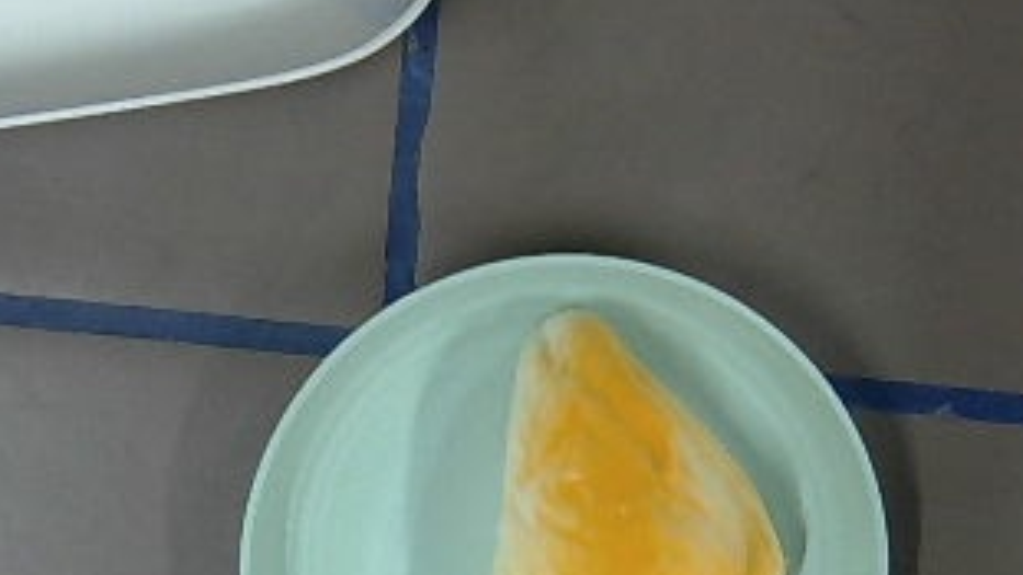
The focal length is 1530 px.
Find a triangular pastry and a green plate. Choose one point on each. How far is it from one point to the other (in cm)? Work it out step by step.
Triangular pastry: pixel (643, 556), depth: about 44.1 cm
Green plate: pixel (370, 524), depth: about 48.2 cm
Gap across the image: about 8.1 cm
Depth gap = 48.2 - 44.1 = 4.1 cm
Distance = sqrt(gap across the image^2 + depth gap^2) = sqrt(8.1^2 + 4.1^2) = 9.1 cm
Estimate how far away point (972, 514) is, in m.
0.49
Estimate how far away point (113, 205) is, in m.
0.47
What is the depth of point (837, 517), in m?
0.47
